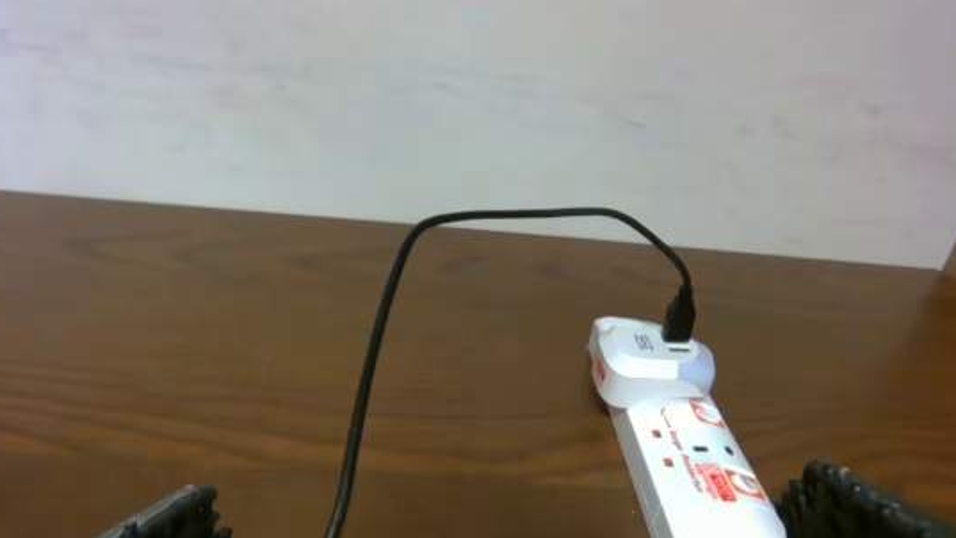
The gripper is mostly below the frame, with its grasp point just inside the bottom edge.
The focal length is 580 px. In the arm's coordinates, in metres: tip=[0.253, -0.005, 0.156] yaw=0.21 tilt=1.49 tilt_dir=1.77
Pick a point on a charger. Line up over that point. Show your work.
Charger: pixel (680, 317)
Going straight down, the gripper lands: below the image
Offset right in the image ≈ 0.125 m
Offset up in the image ≈ 0.236 m
Image right, in the arm's axes = (cos(yaw), sin(yaw)) = (cos(0.21), sin(0.21)) = (0.978, 0.208)
Image up, in the arm's axes = (-sin(yaw), cos(yaw)) = (-0.208, 0.978)
Move = offset right × image right + offset up × image up = 0.125 × (0.978, 0.208) + 0.236 × (-0.208, 0.978) = (0.073, 0.257) m
Target = tip + move = (0.253, -0.005) + (0.073, 0.257) = (0.326, 0.252) m
Distance to move = √(0.073² + 0.257²) = 0.267 m
Lined up before moving (within 0.02 m)? 0.267 ≥ 0.02, so no
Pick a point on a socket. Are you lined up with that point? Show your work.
Socket: pixel (695, 471)
Going straight down, the gripper lands: below the image
Offset right in the image ≈ 0.126 m
Offset up in the image ≈ 0.162 m
Image right, in the arm's axes = (cos(yaw), sin(yaw)) = (cos(0.21), sin(0.21)) = (0.978, 0.208)
Image up, in the arm's axes = (-sin(yaw), cos(yaw)) = (-0.208, 0.978)
Move = offset right × image right + offset up × image up = 0.126 × (0.978, 0.208) + 0.162 × (-0.208, 0.978) = (0.090, 0.185) m
Target = tip + move = (0.253, -0.005) + (0.090, 0.185) = (0.343, 0.180) m
Distance to move = √(0.090² + 0.185²) = 0.206 m
Lined up (within 0.02 m)? 0.206 ≥ 0.02, so no
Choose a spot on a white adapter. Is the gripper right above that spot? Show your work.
White adapter: pixel (650, 358)
Going straight down, the gripper lands: below the image
Offset right in the image ≈ 0.106 m
Offset up in the image ≈ 0.216 m
Image right, in the arm's axes = (cos(yaw), sin(yaw)) = (cos(0.21), sin(0.21)) = (0.978, 0.208)
Image up, in the arm's axes = (-sin(yaw), cos(yaw)) = (-0.208, 0.978)
Move = offset right × image right + offset up × image up = 0.106 × (0.978, 0.208) + 0.216 × (-0.208, 0.978) = (0.059, 0.233) m
Target = tip + move = (0.253, -0.005) + (0.059, 0.233) = (0.312, 0.228) m
Distance to move = √(0.059² + 0.233²) = 0.240 m
Lined up (within 0.02 m)? 0.240 ≥ 0.02, so no
